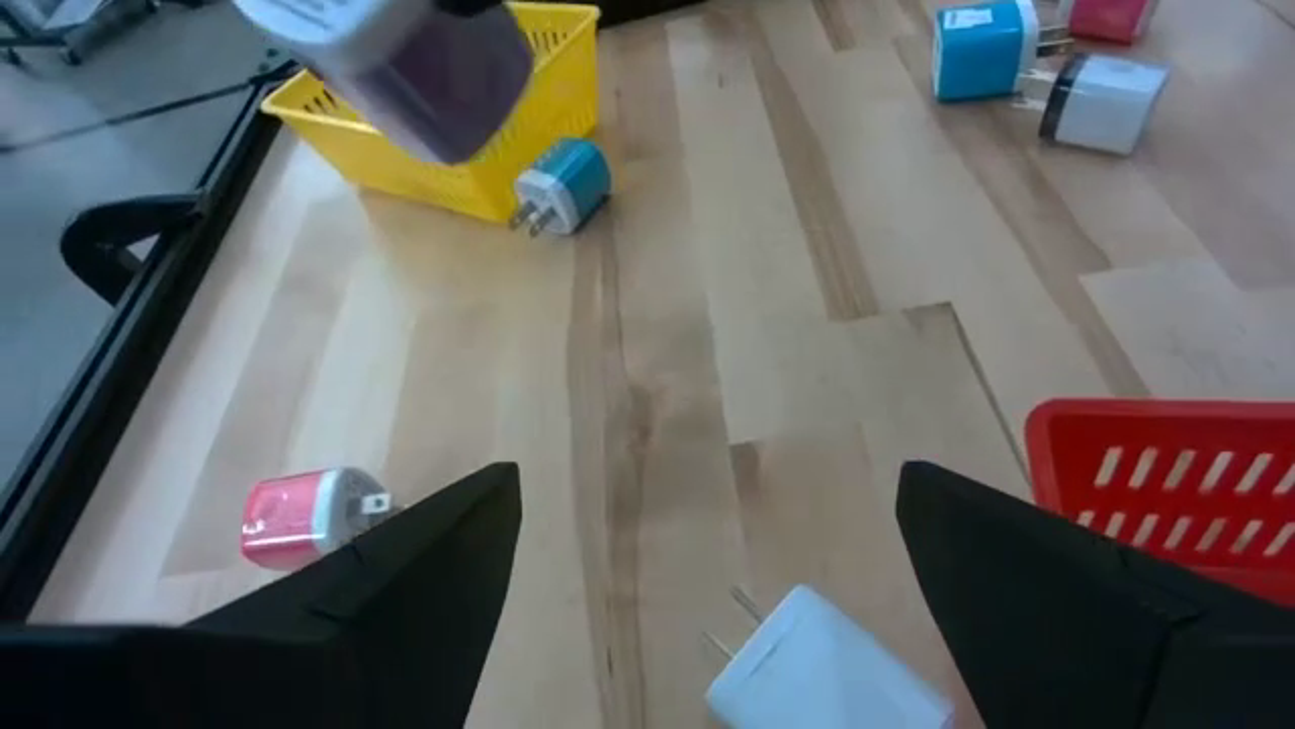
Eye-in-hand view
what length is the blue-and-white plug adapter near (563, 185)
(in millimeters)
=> 47 mm.
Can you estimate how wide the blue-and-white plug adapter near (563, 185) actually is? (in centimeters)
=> roughly 3.2 cm
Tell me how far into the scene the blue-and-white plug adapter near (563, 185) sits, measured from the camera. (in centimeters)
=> About 28.7 cm from the camera.
